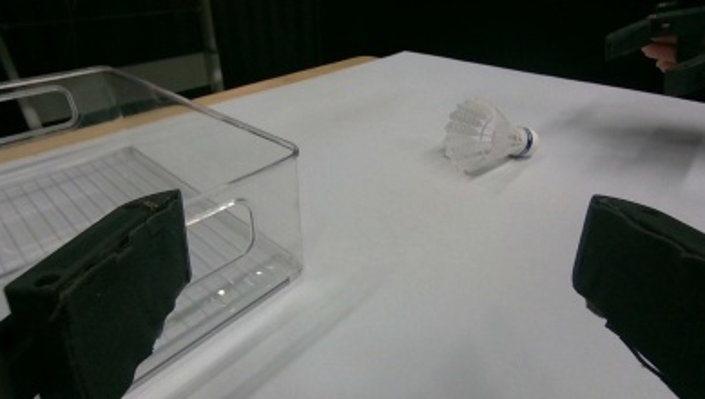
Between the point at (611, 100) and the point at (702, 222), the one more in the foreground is the point at (702, 222).
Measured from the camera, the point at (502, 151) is 13 in away.
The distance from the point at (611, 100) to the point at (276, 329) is 20 in.
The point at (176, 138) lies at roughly 11 in from the camera.
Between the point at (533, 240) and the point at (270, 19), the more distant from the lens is the point at (270, 19).
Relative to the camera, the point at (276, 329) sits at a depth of 8 in.
